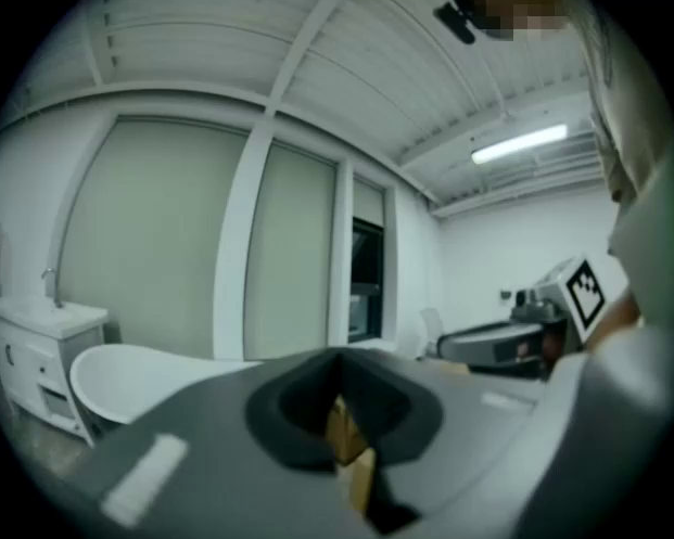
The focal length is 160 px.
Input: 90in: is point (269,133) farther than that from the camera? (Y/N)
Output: N
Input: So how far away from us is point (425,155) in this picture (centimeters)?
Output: approximately 155.8cm
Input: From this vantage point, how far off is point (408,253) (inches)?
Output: approximately 82.0in
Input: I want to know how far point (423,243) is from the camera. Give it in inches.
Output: approximately 92.6in
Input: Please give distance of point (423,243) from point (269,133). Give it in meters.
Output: approximately 2.439m
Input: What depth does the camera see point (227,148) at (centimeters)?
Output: approximately 107.0cm
